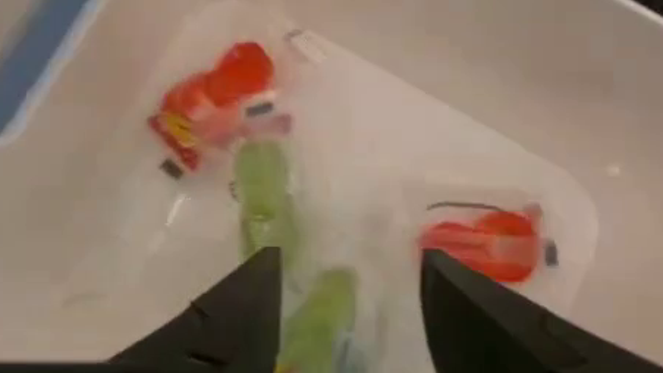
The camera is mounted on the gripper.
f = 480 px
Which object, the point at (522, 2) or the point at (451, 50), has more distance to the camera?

The point at (451, 50).

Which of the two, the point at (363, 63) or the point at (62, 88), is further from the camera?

The point at (363, 63).

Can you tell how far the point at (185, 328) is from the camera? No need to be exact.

3 inches.

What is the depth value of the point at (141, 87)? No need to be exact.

6 inches.

